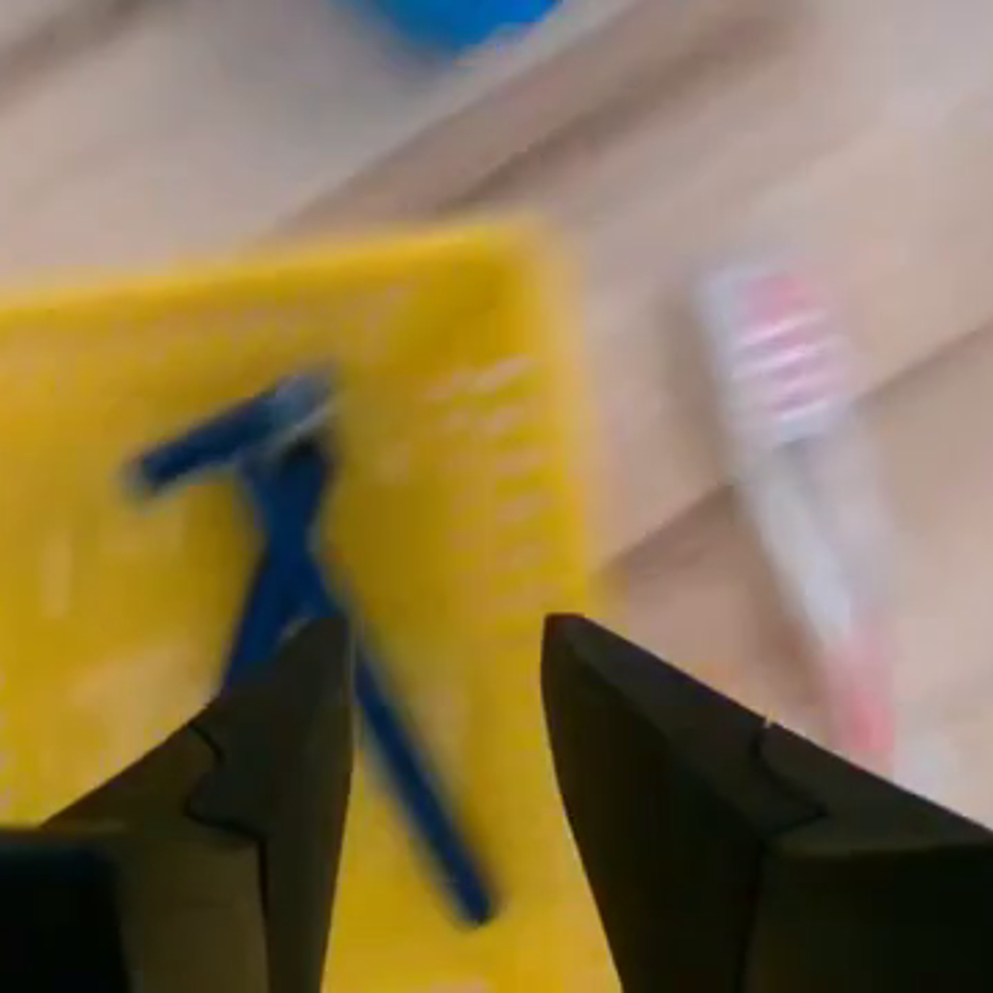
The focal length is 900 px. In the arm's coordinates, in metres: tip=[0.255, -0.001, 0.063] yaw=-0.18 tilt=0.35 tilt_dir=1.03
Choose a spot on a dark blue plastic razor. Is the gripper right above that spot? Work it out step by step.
Dark blue plastic razor: at (304, 583)
Spot straight below the gripper: (378, 594)
Gap right in the picture ≈ -0.015 m
Gap up in the picture ≈ 0.003 m
Picture right, in the arm's axes = (cos(yaw), sin(yaw)) = (cos(-0.18), sin(-0.18)) = (0.984, -0.179)
Picture up, in the arm's axes = (-sin(yaw), cos(yaw)) = (0.179, 0.984)
Move = gap right × picture right + gap up × picture up = -0.015 × (0.984, -0.179) + 0.003 × (0.179, 0.984) = (-0.014, 0.006) m
New position = tip + move = (0.255, -0.001) + (-0.014, 0.006) = (0.241, 0.005) m
Distance to move = √((-0.014)² + 0.006²) = 0.015 m
Lined up (within 0.02 m)? 0.015 < 0.02, so yes
